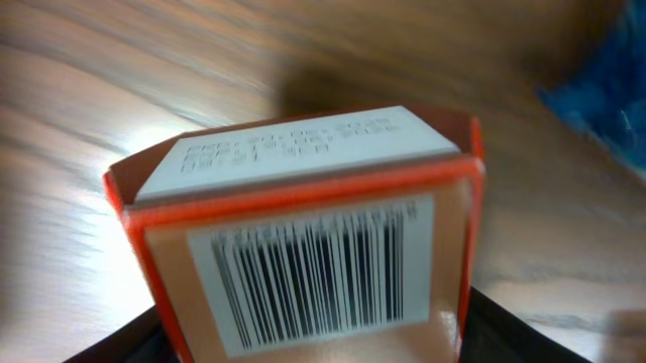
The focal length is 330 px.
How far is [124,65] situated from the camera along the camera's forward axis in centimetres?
11.3

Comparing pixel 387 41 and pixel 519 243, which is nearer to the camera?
pixel 387 41

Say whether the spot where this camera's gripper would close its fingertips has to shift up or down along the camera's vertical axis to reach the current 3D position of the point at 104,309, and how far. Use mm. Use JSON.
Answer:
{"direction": "down", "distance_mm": 24}

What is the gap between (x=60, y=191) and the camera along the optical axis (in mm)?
130

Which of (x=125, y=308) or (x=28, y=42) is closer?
(x=28, y=42)

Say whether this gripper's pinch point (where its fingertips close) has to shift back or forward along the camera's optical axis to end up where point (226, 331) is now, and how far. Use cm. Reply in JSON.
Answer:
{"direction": "back", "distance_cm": 3.1}

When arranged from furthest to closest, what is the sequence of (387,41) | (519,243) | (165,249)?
(519,243) → (387,41) → (165,249)

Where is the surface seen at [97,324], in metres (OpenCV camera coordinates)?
(-0.104, 0.067, 0.151)

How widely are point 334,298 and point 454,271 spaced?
24 millimetres

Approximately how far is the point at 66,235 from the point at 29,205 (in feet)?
0.059

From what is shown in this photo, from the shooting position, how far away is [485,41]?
0.346 ft

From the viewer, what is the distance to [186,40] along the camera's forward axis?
11.0cm

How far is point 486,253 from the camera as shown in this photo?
0.425 feet

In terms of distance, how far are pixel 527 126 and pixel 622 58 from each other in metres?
0.033

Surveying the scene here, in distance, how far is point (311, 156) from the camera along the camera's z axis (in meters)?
0.063

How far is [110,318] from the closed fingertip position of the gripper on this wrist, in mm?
114

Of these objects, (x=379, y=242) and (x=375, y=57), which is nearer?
(x=379, y=242)

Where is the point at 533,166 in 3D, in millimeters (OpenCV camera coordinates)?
(77, -5, 118)

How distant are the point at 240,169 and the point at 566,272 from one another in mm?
139

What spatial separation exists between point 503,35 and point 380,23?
1.57 inches

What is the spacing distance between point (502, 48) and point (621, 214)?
7.9 centimetres

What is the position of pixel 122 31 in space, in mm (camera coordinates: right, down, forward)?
(-67, -50, 110)

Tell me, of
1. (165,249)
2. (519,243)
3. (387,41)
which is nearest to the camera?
(165,249)

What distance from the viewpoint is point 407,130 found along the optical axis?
0.231 feet

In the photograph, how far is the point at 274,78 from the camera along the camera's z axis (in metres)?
0.112

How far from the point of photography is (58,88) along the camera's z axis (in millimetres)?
117

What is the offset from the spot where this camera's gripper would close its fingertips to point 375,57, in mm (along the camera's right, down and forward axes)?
(19, -76, 14)
